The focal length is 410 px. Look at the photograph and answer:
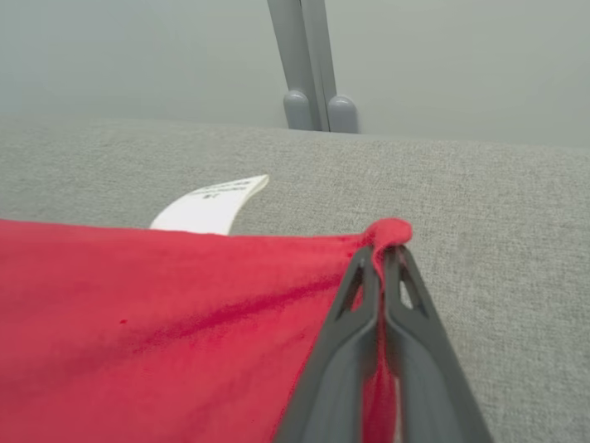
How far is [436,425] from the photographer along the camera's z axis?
5.7 cm

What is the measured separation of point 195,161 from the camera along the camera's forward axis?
262 millimetres

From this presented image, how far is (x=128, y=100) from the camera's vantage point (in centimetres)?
71.5

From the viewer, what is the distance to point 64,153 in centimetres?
29.5

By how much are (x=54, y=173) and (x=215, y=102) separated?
1.339 ft

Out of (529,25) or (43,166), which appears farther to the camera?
(529,25)

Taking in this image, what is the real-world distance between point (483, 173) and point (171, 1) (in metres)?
0.508

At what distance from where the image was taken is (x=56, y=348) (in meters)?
0.151

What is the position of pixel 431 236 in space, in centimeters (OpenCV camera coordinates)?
(6.2, 0.7, 17.9)

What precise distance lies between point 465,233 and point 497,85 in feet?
1.202

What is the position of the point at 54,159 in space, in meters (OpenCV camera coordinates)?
(-0.153, -0.039, 0.289)

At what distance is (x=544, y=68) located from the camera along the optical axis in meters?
0.424

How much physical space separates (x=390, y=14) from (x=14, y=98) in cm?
70.0

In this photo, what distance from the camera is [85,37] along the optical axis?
2.149 feet

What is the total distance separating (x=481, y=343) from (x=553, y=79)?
1.392 ft

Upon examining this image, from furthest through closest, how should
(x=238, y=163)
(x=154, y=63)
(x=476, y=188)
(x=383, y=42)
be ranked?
1. (x=154, y=63)
2. (x=383, y=42)
3. (x=238, y=163)
4. (x=476, y=188)

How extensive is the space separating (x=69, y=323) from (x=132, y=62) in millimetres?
594

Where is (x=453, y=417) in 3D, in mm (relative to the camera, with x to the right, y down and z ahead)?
(23, 29, 57)

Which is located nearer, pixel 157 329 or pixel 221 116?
pixel 157 329

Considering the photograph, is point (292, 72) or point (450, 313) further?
point (292, 72)

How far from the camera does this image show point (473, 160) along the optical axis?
0.750 ft

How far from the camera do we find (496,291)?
0.152m

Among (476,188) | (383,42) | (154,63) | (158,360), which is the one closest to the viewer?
(158,360)
